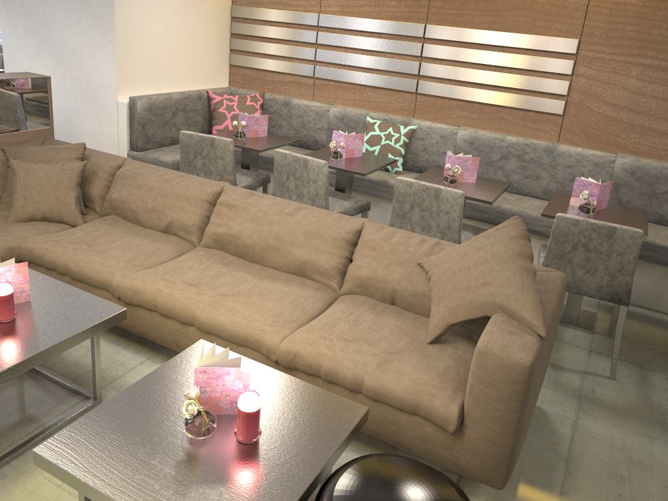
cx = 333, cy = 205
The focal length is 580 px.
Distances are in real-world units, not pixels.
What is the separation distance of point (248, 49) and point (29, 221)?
265 cm

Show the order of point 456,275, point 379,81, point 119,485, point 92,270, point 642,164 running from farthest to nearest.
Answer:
point 379,81 → point 642,164 → point 92,270 → point 456,275 → point 119,485

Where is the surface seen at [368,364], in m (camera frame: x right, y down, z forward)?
(0.12, 0.56, 2.03)

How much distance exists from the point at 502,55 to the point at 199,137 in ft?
7.11

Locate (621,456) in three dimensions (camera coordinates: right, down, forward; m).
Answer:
(1.13, 0.99, 2.27)

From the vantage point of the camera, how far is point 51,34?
4.29 m

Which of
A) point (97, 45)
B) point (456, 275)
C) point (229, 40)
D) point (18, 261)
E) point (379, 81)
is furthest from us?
point (229, 40)

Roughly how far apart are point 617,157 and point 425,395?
2547 millimetres

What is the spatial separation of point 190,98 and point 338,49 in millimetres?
1239

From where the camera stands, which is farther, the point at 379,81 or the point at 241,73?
the point at 241,73

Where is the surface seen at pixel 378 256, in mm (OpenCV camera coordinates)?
(189, 216, 2442)

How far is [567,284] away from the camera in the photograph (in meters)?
2.76

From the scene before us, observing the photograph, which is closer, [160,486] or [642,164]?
[160,486]

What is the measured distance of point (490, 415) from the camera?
5.89 feet

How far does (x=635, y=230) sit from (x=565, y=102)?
163 cm

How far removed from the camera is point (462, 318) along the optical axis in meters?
2.09

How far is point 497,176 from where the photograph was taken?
4.10m

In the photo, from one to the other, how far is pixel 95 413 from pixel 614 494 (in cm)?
180

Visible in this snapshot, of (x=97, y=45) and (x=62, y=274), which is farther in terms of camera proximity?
(x=97, y=45)

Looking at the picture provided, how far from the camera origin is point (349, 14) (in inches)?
178

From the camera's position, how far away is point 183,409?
154 cm

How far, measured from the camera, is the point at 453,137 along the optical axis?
13.7 ft

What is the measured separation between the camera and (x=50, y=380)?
2.38 meters
